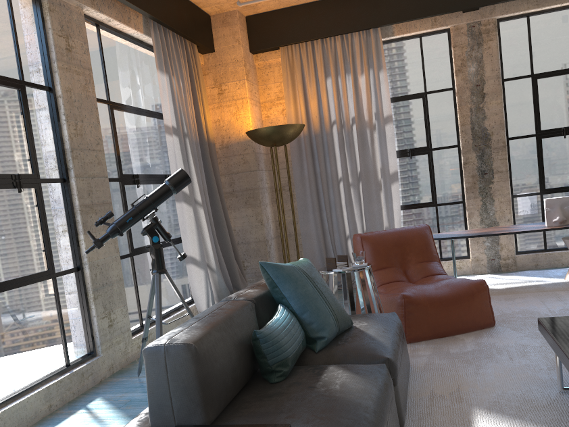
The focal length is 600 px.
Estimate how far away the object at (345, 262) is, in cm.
402.2
